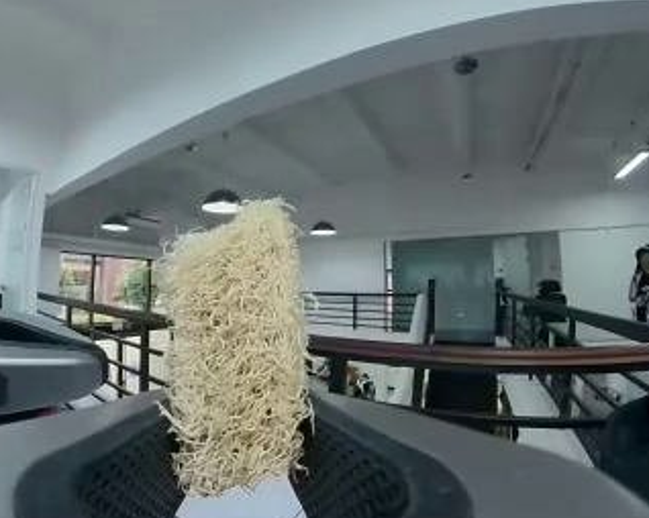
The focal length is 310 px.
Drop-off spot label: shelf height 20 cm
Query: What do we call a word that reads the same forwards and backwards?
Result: A word that reads the same both ways is called a palindrome.
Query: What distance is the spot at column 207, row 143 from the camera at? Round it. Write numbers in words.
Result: thirteen feet
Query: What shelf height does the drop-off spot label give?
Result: The label gives a shelf height of 20 cm.
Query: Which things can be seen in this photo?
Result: There is a block of pale, tangled strands, dark railings, hanging lamps, a window and a white ceiling.
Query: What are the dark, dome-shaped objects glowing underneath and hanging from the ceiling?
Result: Pendant lamps
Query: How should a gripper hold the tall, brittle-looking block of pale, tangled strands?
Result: Grip it gently and evenly on its sides so the strands don't snap or crumble.
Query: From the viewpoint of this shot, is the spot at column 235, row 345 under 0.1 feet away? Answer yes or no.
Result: no
